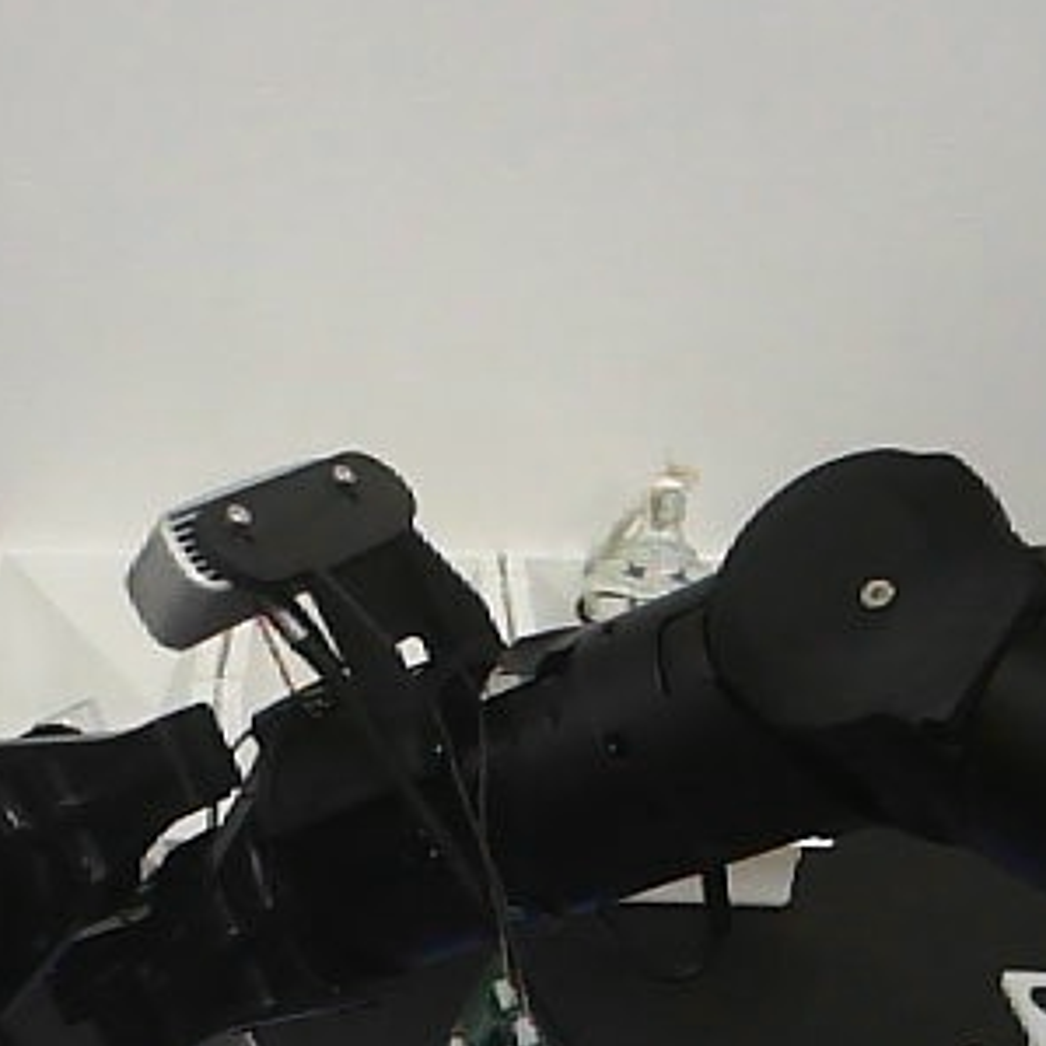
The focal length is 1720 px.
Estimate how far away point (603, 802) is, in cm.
34.2
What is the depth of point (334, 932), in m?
0.385
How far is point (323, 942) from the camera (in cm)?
38.6
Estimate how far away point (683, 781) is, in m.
0.332
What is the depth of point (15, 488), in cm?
103.7
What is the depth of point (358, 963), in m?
0.387
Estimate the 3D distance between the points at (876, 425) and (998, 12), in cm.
23.2
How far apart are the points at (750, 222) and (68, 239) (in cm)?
38.5
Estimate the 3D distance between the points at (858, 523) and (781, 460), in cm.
72.7
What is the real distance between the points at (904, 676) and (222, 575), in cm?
13.8
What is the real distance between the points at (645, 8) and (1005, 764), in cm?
73.7
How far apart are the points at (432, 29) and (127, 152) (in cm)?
18.0
